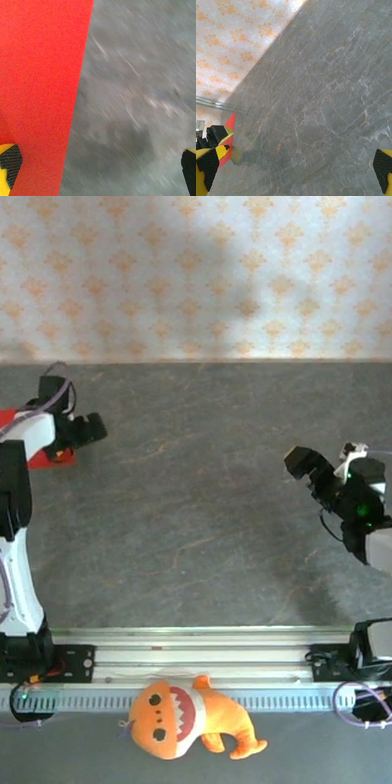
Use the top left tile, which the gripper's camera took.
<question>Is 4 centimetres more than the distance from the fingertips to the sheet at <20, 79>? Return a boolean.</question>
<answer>false</answer>
